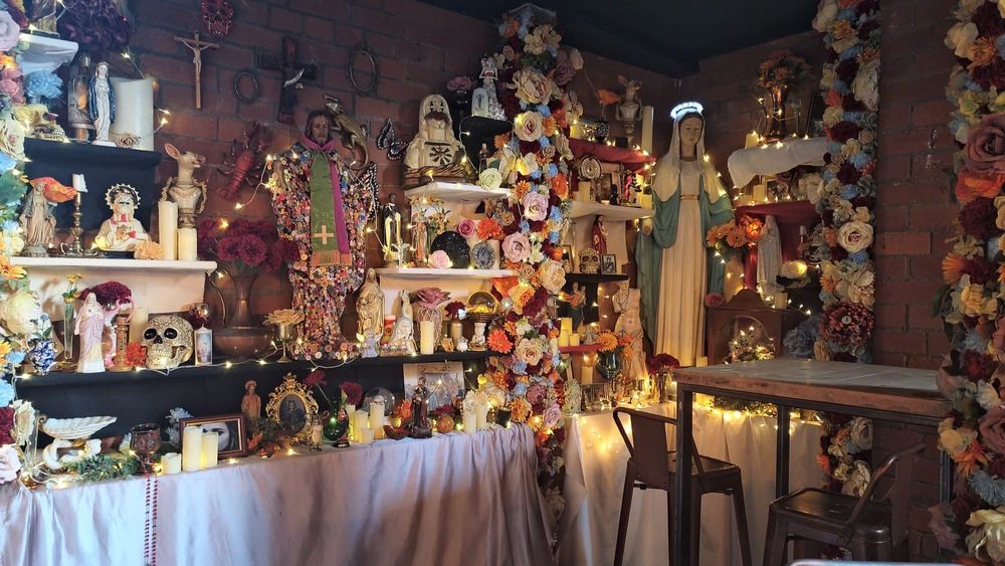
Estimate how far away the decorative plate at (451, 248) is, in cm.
348.6
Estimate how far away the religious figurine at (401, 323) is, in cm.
327.3
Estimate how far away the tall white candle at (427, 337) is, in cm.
335.0
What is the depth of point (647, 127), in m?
4.410
